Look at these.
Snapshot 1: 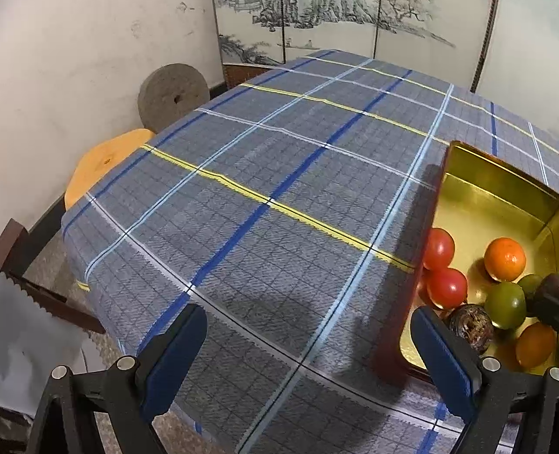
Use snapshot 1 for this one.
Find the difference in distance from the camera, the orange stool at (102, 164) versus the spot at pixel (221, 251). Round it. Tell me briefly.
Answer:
Something like 16 inches.
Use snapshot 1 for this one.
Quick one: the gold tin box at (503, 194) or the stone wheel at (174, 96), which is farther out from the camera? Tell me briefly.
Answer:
The stone wheel, I'd say.
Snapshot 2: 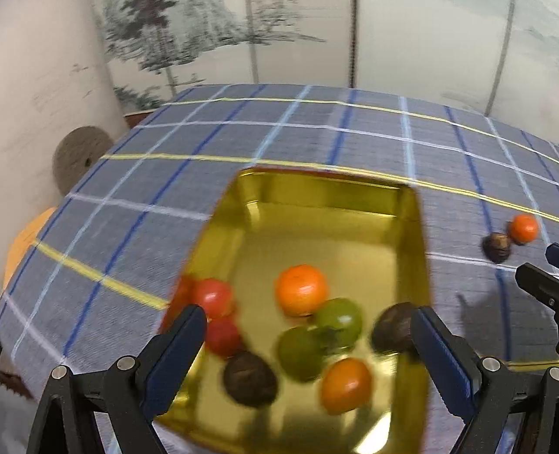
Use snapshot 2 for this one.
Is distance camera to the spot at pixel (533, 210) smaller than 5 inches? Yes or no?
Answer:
no
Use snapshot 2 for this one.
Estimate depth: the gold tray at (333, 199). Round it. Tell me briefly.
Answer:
The camera is 10 inches from the gold tray at (333, 199).
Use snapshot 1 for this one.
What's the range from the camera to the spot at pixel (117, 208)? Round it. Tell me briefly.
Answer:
The camera is 11 inches from the spot at pixel (117, 208).
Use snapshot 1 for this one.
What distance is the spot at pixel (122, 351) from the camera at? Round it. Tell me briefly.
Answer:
Around 7 inches.
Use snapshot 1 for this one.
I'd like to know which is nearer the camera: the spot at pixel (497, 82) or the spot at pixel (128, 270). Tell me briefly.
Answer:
The spot at pixel (128, 270) is closer.
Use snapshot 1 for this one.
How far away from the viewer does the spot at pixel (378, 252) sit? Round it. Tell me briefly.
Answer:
Looks like 8 inches.
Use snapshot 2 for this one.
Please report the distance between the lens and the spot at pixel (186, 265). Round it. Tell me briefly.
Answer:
Somewhere near 8 inches.
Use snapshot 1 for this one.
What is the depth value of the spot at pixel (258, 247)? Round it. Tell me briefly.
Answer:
Close to 9 inches.
